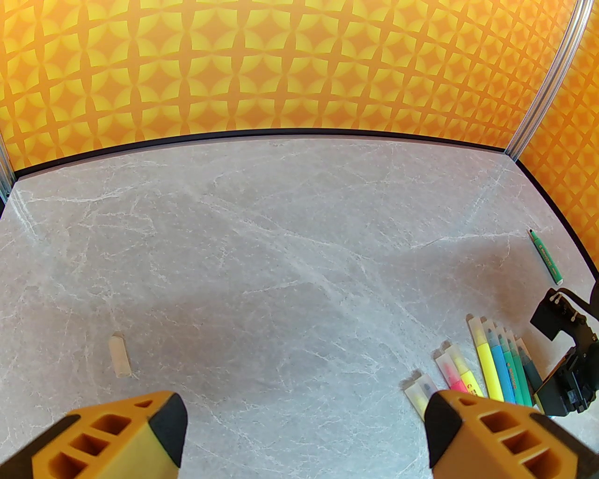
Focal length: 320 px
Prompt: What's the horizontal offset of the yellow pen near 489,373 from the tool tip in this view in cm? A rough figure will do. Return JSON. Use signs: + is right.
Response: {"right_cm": 22}

